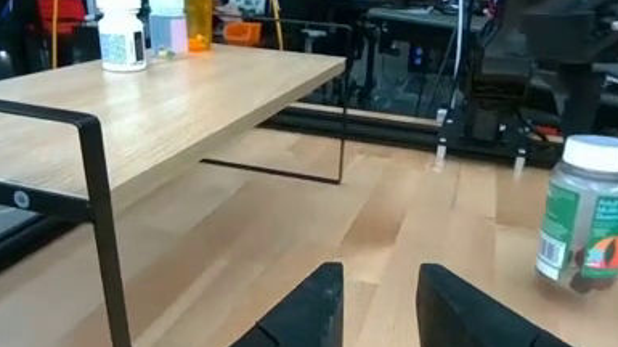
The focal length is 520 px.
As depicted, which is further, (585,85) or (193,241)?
(193,241)

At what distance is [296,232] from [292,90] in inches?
5.98

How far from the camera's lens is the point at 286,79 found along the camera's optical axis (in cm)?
46.7

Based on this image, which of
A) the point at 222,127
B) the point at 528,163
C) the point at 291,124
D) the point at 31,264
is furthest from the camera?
the point at 291,124

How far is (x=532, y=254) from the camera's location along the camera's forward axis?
491mm

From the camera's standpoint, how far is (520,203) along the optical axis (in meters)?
0.609

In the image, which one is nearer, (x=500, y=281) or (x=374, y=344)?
(x=374, y=344)

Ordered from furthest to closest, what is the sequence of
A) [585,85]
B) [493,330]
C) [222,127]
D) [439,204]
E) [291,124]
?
[291,124], [439,204], [585,85], [222,127], [493,330]

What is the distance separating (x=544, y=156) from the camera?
0.725 meters

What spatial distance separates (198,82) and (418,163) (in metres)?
0.391

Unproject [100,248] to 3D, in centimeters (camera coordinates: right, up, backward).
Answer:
(-9.5, -3.4, -24.0)

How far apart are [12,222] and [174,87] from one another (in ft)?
0.768

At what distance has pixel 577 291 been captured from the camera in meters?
0.425

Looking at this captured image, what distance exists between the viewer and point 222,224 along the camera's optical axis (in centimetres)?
53.3

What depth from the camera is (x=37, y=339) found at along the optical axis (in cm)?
35.9

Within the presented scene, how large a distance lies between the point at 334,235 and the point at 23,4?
83.11 inches

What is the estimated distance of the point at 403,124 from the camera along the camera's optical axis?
82.5 cm

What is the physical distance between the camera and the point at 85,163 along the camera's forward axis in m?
0.227

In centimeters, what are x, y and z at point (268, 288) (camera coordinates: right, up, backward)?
(-3.2, -9.4, -42.2)

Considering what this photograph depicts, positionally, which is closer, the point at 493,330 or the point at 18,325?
the point at 493,330

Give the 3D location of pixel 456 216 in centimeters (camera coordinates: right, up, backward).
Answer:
(16.4, -4.7, -56.7)

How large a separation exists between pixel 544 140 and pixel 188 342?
0.591 m

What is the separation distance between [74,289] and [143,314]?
0.244 ft
